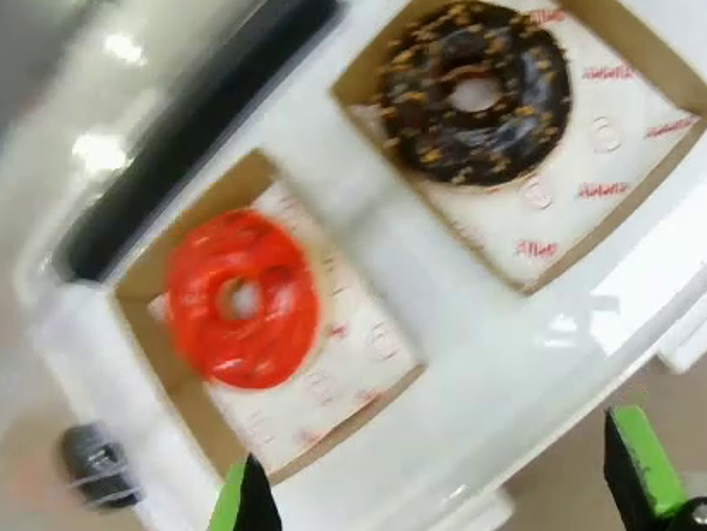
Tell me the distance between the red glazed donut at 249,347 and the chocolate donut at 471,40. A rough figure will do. About 18 cm.
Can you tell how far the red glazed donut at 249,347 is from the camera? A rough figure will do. About 30 cm.
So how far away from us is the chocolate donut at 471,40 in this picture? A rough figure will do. About 28 cm.
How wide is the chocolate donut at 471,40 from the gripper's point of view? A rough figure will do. About 9 cm.
